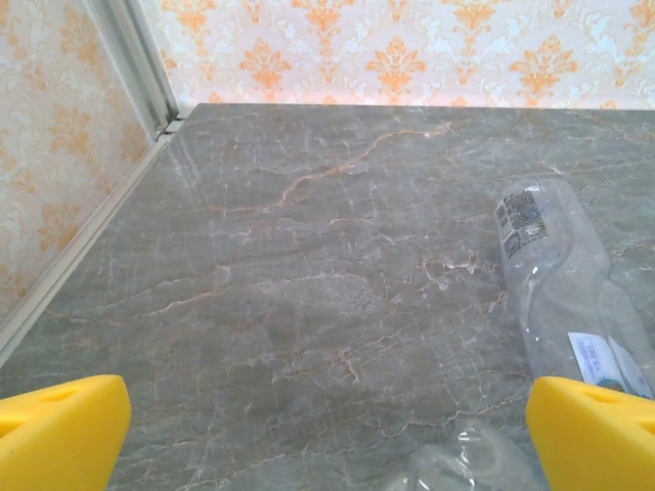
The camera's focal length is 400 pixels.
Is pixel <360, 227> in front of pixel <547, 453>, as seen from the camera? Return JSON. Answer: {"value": false}
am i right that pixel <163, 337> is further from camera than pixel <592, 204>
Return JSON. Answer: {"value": false}
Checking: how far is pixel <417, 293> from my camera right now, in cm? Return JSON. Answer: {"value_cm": 26.9}
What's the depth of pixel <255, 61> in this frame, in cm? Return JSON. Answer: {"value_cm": 44.3}
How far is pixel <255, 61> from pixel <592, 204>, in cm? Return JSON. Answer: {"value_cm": 35.7}
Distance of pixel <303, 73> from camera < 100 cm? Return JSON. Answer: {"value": true}
